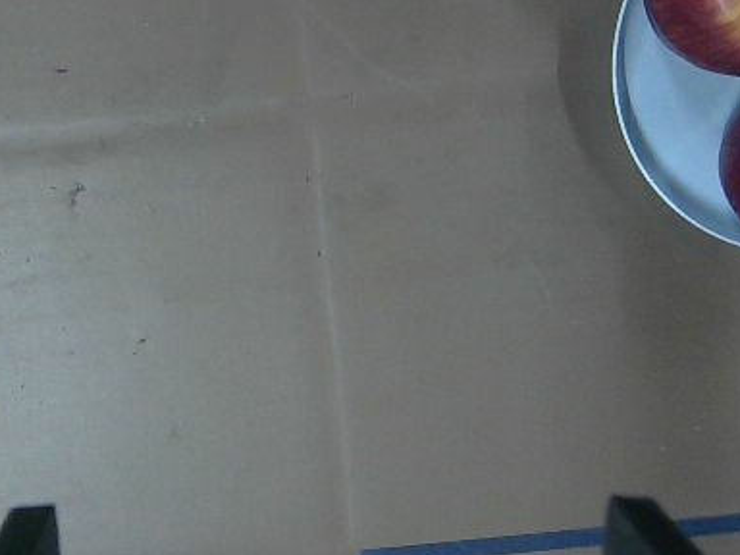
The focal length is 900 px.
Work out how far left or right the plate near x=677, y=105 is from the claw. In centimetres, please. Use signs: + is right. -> 18.7
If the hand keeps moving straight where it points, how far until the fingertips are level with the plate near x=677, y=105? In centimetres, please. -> 28.4
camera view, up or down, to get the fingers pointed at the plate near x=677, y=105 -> up
